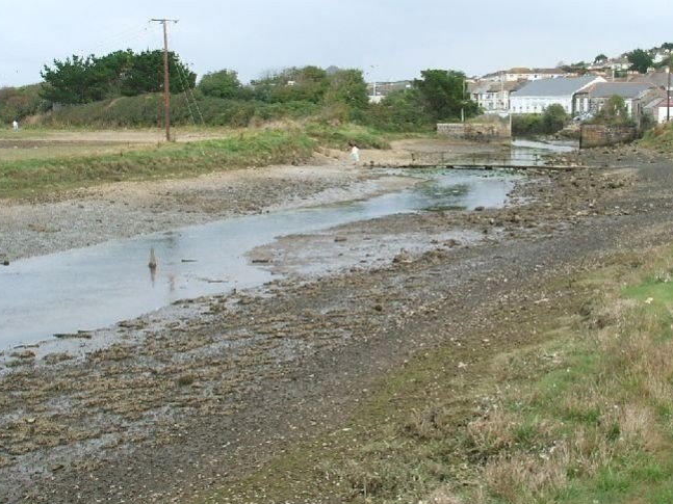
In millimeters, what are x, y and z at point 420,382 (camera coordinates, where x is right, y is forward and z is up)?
(1172, 12299, -1826)

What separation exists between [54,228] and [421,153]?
50.4 metres

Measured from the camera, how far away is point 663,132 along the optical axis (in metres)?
71.8

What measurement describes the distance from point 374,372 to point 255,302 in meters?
6.23

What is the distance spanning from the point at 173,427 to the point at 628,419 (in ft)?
18.5

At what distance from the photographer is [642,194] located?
37381 millimetres

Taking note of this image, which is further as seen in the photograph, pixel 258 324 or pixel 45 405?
pixel 258 324

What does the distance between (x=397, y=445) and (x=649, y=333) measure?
456 cm

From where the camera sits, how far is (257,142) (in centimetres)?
5656

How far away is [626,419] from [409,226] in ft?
75.1

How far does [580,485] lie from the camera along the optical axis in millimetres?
8092

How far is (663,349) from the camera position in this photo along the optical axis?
11.2 metres

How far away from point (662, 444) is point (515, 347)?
4799mm

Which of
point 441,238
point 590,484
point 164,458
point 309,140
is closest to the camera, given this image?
point 590,484

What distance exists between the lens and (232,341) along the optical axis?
15624mm

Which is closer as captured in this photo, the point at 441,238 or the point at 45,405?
the point at 45,405

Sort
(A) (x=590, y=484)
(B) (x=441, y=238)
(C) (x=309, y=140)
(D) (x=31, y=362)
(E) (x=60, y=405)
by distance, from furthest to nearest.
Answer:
1. (C) (x=309, y=140)
2. (B) (x=441, y=238)
3. (D) (x=31, y=362)
4. (E) (x=60, y=405)
5. (A) (x=590, y=484)

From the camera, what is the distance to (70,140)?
6430 centimetres

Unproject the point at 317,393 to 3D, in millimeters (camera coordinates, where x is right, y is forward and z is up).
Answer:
(-258, 12331, -1962)

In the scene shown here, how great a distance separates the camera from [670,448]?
28.5ft

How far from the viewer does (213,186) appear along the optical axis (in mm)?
42937

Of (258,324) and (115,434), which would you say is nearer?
(115,434)

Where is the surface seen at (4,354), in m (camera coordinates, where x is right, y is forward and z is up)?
(-5.55, 15.36, -1.74)
